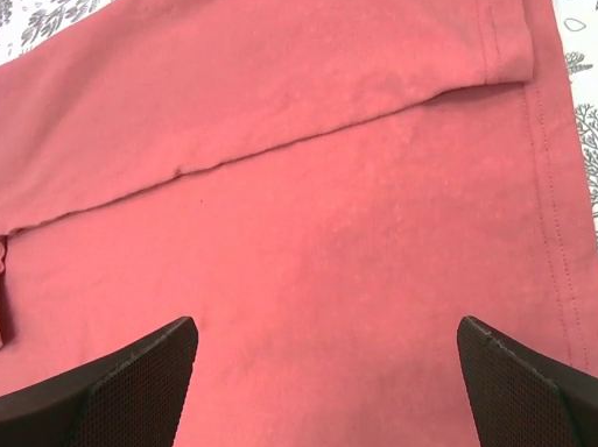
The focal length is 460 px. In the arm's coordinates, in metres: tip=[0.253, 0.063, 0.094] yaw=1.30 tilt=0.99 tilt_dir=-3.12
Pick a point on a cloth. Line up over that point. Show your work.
Cloth: at (325, 257)
Going straight down, the gripper lands at: (395, 318)
Offset right in the image ≈ -0.038 m
Offset up in the image ≈ 0.031 m
Image right, in the arm's axes = (cos(yaw), sin(yaw)) = (cos(1.30), sin(1.30)) = (0.267, 0.964)
Image up, in the arm's axes = (-sin(yaw), cos(yaw)) = (-0.964, 0.267)
Move = offset right * image right + offset up * image up = -0.038 * (0.267, 0.964) + 0.031 * (-0.964, 0.267) = (-0.040, -0.028) m
New position = tip + move = (0.253, 0.063) + (-0.040, -0.028) = (0.213, 0.035) m
Distance to move = sqrt((-0.040)^2 + (-0.028)^2) = 0.049 m
Already lined up (within 0.02 m)? 0.049 >= 0.02, so no
